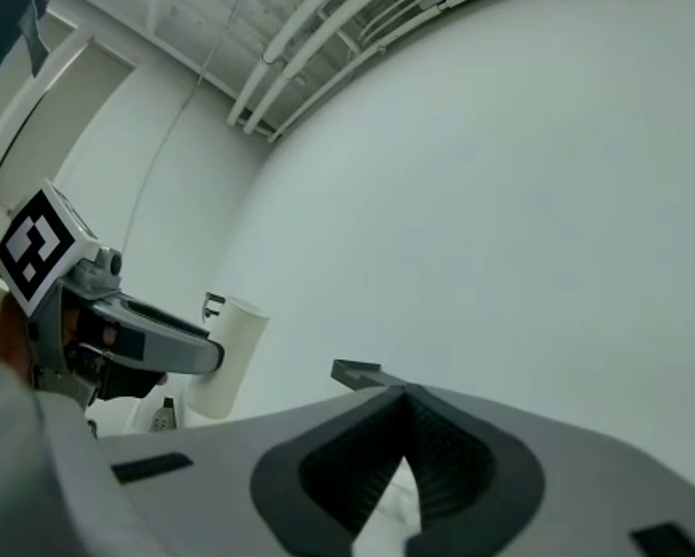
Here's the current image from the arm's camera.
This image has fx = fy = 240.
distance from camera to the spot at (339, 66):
1.49 metres
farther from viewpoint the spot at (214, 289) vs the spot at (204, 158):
the spot at (204, 158)
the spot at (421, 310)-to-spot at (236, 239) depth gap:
1.29 metres
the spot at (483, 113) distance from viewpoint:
0.36 metres
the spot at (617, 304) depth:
0.15 metres
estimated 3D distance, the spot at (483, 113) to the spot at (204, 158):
2.44 metres
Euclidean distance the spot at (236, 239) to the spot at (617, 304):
1.82 metres
